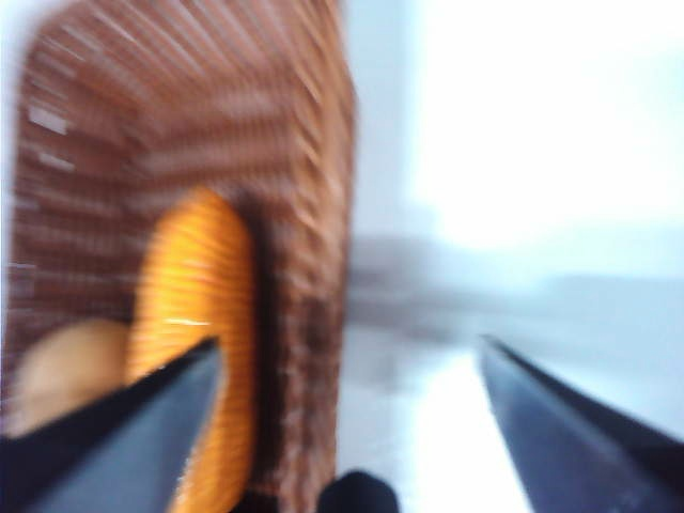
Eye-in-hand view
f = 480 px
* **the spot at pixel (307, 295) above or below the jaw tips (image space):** Above.
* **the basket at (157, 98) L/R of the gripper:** Left.
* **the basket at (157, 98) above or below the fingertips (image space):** Above.
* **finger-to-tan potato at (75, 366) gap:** 0.138 m.
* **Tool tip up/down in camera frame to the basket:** Up.
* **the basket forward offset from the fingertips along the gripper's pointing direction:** 0.175 m.
